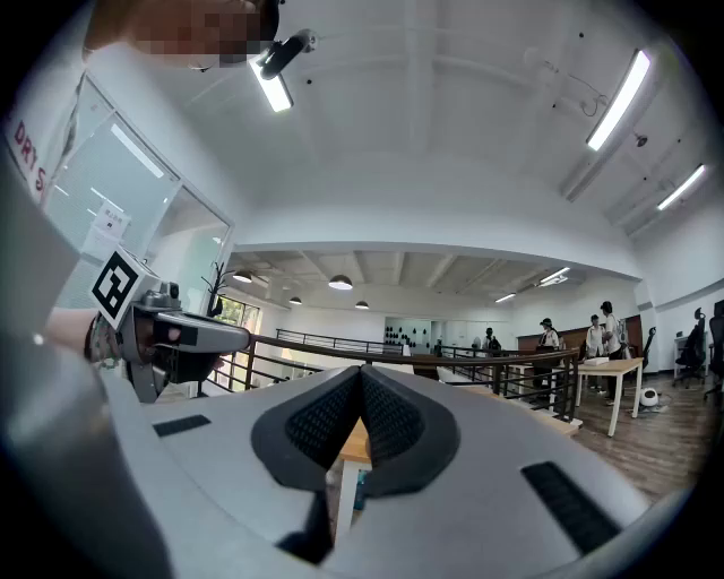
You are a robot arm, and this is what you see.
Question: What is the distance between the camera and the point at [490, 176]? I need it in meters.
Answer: approximately 1.96 m

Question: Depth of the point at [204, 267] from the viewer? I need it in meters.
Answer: approximately 1.79 m

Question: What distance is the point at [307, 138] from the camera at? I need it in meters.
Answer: approximately 1.98 m

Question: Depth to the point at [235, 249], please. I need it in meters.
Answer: approximately 2.20 m

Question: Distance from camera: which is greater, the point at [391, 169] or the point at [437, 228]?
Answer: the point at [391, 169]

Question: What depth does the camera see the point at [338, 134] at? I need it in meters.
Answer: approximately 1.94 m

